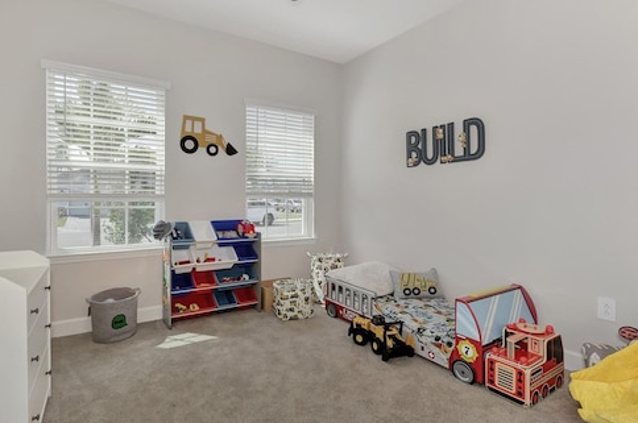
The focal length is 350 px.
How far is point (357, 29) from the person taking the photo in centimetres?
357

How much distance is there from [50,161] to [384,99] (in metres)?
3.32

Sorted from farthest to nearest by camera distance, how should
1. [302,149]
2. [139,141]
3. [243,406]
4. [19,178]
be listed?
[302,149], [139,141], [19,178], [243,406]

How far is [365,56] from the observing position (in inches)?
165

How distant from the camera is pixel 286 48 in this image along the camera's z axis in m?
4.03

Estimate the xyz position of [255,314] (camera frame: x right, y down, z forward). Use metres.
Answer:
(-0.66, 1.02, 3.51)

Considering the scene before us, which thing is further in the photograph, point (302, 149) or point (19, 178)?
point (302, 149)

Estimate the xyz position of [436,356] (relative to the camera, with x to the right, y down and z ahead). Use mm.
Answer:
(809, 1008, 2585)

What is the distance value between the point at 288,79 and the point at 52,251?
9.81 feet

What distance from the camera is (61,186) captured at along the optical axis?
282 centimetres

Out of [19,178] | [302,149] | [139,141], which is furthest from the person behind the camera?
[302,149]

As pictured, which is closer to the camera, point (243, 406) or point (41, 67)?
point (243, 406)

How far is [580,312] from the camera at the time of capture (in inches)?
101

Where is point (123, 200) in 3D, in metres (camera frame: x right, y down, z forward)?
(-1.84, -0.10, 3.13)

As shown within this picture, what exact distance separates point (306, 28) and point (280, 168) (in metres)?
1.54

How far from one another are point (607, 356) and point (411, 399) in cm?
110

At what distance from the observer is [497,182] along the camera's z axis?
116 inches

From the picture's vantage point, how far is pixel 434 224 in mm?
3458

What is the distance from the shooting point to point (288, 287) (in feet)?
11.4

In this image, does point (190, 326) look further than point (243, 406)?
Yes

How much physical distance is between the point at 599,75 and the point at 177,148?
338 cm

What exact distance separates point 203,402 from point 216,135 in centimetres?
251

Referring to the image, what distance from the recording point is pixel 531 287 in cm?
278
